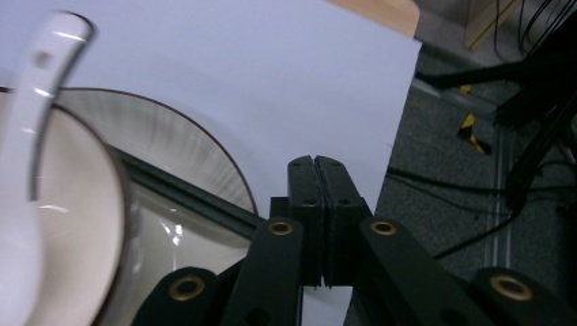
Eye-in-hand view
Between the spot at pixel (381,304) and the spot at pixel (105,249), which is nearer the lens?
(1) the spot at pixel (381,304) (2) the spot at pixel (105,249)
(1)
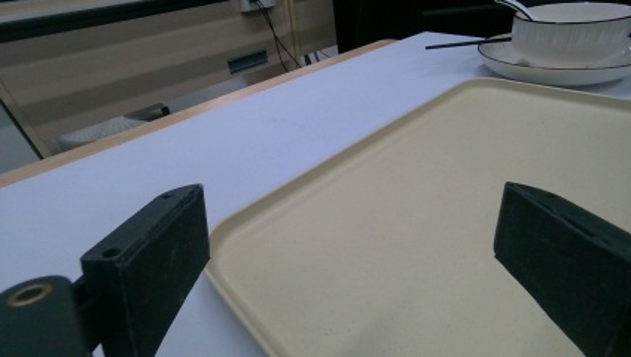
Between the spot at pixel (298,72) and the spot at pixel (81,57), which is nearer the lens?
(1) the spot at pixel (81,57) (2) the spot at pixel (298,72)
(2)
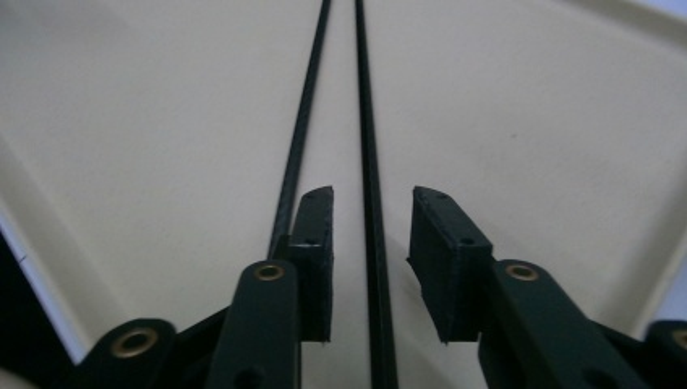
Between the spot at pixel (472,336) and the spot at pixel (373,307), which is nearer the lens?
(1) the spot at pixel (472,336) (2) the spot at pixel (373,307)
(1)
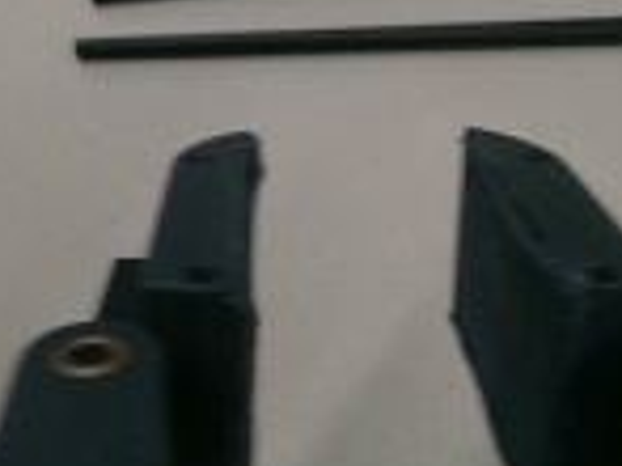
Between the spot at pixel (564,82) and the spot at pixel (243,163), which is nearer the lens?
(1) the spot at pixel (564,82) (2) the spot at pixel (243,163)
(2)
